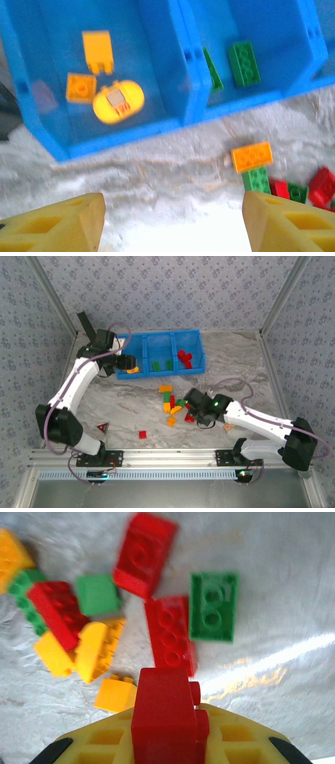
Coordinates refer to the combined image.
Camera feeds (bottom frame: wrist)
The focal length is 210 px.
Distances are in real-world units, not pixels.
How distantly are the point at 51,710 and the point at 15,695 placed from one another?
65mm

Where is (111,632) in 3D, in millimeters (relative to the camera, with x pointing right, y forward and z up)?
(-50, 181, 5)

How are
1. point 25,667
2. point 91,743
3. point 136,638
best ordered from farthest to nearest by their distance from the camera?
point 25,667 > point 136,638 > point 91,743

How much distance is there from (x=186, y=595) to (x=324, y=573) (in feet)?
0.310

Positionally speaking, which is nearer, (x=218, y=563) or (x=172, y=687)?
(x=172, y=687)

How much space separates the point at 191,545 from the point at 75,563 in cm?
11.3

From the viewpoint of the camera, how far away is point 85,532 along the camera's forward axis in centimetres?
18.2

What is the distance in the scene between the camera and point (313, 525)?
0.129 meters

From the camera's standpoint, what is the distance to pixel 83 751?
5.8 centimetres

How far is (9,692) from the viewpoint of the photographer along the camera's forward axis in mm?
285

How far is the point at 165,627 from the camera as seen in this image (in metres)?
0.158

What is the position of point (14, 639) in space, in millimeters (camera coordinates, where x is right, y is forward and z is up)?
(-190, 251, -1)

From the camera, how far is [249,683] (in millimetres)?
170

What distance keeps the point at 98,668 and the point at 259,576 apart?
0.517 feet

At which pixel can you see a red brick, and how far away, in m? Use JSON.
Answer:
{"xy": [162, 716], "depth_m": 0.061}

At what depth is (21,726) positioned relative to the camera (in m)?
0.298

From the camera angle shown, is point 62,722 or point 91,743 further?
point 62,722

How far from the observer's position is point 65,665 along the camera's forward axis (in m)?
0.191
